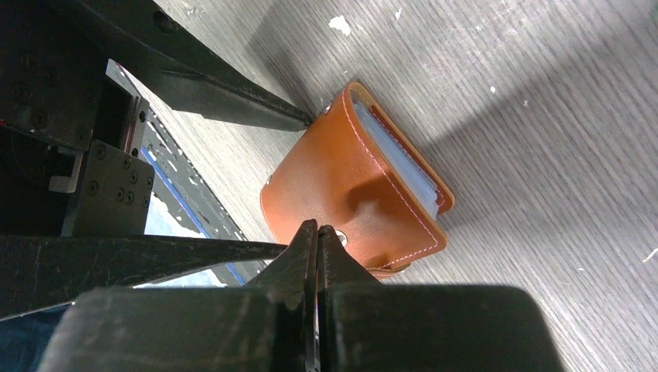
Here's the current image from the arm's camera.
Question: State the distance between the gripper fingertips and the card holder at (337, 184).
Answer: 2 centimetres

